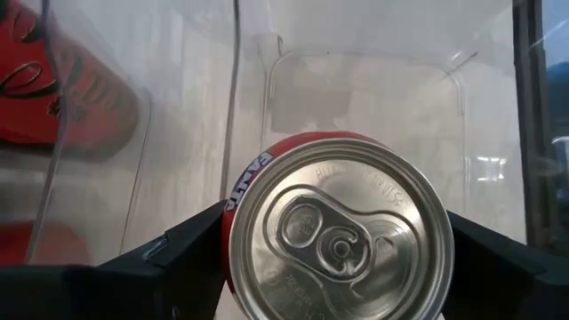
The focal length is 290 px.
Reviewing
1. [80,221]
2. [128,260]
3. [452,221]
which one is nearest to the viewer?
[128,260]

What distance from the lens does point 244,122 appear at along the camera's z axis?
0.666ft

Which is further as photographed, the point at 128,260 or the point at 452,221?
the point at 452,221

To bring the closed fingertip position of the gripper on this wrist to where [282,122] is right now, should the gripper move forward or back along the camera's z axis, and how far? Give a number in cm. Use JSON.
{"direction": "forward", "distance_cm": 9.4}

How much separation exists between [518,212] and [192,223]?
22.6 centimetres

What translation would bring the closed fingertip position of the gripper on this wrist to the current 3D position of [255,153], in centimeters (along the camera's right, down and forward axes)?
(-3.2, -2.6, 9.0)

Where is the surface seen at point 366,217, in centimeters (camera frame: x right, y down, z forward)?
(1.9, 1.3, 6.9)

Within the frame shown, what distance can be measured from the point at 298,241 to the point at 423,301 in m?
0.031

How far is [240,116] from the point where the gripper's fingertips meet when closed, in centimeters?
11.5

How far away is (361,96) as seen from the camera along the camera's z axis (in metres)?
0.208

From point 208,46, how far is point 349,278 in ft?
0.643

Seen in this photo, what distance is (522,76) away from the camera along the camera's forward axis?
21.4 centimetres

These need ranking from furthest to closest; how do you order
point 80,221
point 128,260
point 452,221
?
point 80,221 → point 452,221 → point 128,260

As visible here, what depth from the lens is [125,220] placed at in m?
0.193

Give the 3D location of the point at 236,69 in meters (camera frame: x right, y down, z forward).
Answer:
(-0.037, -0.068, 0.208)

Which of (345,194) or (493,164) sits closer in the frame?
(345,194)

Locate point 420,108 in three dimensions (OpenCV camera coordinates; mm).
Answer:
(97, -40, 208)

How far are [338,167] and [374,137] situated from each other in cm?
14.4

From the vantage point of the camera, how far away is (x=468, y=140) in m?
0.206

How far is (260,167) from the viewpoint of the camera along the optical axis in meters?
0.074

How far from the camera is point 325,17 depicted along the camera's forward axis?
215 millimetres

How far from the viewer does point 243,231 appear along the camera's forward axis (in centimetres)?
7.0

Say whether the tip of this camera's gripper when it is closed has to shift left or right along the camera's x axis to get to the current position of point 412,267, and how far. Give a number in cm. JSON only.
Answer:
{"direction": "right", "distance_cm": 1.9}

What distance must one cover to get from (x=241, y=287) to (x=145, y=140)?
164 millimetres

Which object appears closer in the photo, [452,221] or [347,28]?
[452,221]

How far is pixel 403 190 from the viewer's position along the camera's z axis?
70 millimetres

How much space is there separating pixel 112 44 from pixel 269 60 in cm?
11.5
